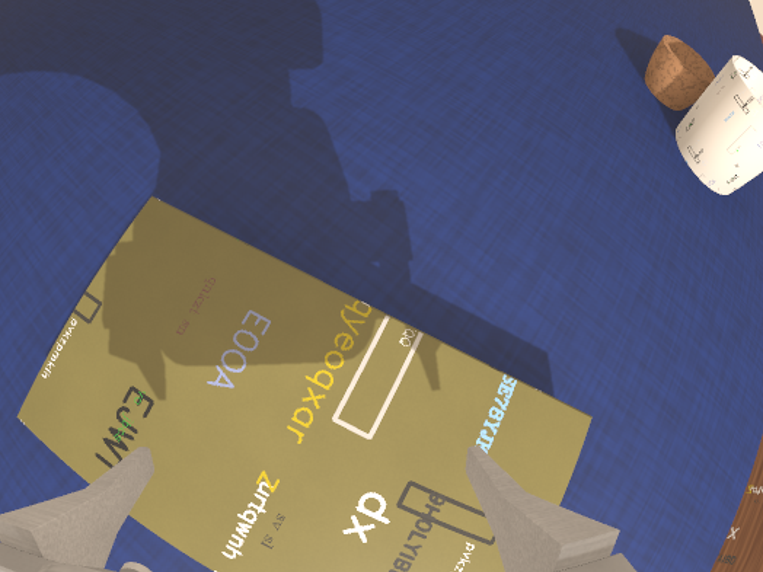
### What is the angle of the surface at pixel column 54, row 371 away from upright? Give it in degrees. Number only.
90

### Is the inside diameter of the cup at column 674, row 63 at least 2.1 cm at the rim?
Yes

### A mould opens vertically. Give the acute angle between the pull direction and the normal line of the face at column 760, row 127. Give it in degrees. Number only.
90

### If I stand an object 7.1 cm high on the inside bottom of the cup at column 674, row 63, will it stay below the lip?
No

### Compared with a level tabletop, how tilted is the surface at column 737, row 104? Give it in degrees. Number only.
89

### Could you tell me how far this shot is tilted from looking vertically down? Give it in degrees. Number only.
22

